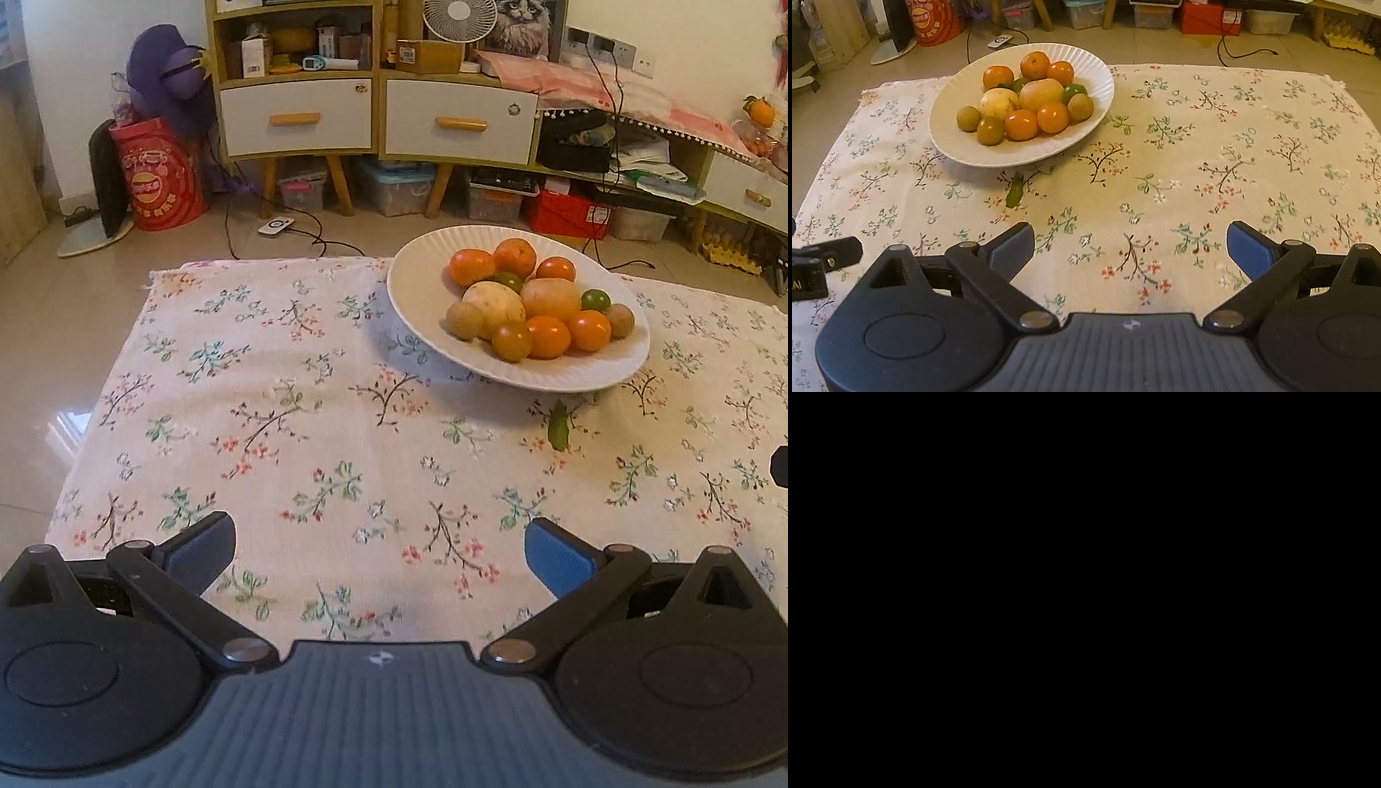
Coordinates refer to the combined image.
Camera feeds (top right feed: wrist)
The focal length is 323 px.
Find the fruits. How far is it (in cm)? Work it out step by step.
Position in the image: (1025, 103)
Opposite edges: (1019, 99), (1063, 90)
Span in pixels = sqrt((1063 - 1019)^2 + (99 - 90)^2) = 45 px
Physical span ≈ 4.8 cm
Depth = focal length * physical span / span in pixels = 323 * 4.8 / 45 = 34.5 cm
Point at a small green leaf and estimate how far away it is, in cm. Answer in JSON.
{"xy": [1014, 192], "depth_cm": 29.5}
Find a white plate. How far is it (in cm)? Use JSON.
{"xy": [960, 147], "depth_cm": 29.0}
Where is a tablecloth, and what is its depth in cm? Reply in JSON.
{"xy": [1263, 160], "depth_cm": 31.5}
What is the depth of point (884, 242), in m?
0.248
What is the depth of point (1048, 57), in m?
0.395
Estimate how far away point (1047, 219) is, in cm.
27.8
